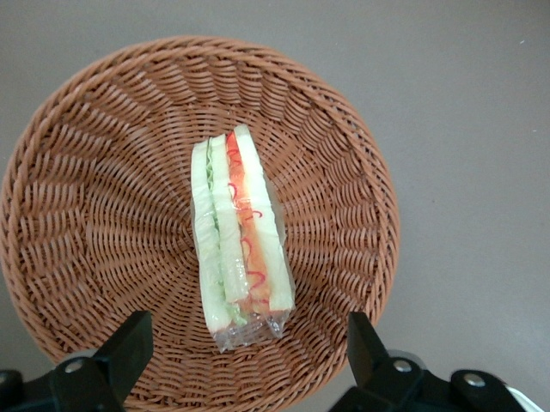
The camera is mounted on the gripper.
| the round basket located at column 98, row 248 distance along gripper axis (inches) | 5 |
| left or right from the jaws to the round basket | left |
